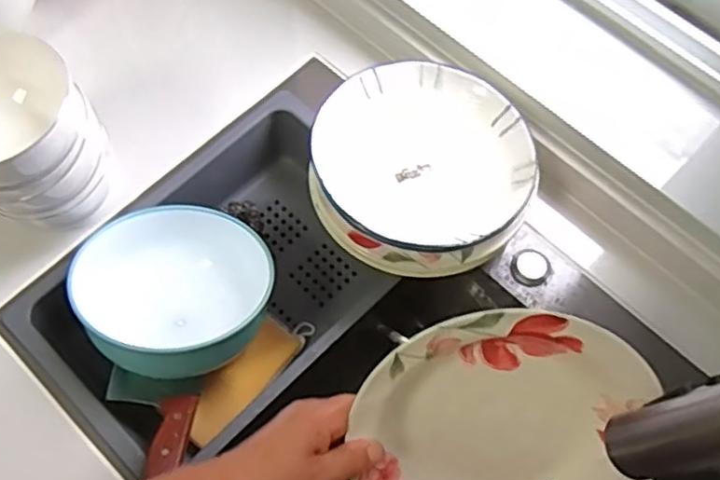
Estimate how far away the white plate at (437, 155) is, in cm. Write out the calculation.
Edge pixels: (310, 168), (538, 168)
True span ≈ 21.1 cm
Span in pixels = 538 - 310 = 228 px
Focal length ≈ 660 px
Distance from the camera = focal length * true span / span in pixels = 660 * 21.1 / 228 = 61.1 cm
